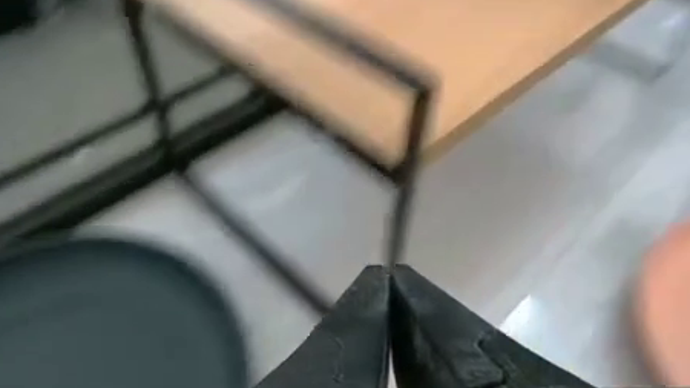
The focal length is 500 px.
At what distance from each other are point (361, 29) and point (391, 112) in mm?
62

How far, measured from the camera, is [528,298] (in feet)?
1.00

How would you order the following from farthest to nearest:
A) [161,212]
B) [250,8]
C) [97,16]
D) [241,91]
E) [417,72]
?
[97,16] → [241,91] → [161,212] → [250,8] → [417,72]

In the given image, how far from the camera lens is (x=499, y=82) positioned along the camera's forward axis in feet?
0.68

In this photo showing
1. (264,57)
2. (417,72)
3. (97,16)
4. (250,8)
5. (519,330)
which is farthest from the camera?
(97,16)

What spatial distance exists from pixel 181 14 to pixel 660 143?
371mm

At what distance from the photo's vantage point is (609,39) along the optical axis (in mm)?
497

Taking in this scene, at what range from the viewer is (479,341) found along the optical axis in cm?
6.7

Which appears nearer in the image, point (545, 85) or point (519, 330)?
point (519, 330)

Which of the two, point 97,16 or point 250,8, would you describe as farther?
point 97,16

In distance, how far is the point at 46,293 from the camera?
307 mm

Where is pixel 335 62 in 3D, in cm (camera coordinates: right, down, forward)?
(-0.4, -5.7, 21.5)

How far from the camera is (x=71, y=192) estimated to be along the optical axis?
1.177 feet

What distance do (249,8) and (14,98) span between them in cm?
179.0

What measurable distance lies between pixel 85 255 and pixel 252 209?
4.39 inches

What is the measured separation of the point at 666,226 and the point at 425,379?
0.34 m

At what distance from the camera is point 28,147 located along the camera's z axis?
5.006ft

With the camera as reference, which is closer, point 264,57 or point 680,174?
point 264,57

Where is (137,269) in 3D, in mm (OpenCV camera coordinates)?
(-133, 48, 319)

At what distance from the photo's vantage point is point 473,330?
70mm

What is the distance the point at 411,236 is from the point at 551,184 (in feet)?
0.39

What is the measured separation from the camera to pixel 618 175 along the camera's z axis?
37.3cm

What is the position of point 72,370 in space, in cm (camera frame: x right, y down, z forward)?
(-15.3, 9.9, 27.8)
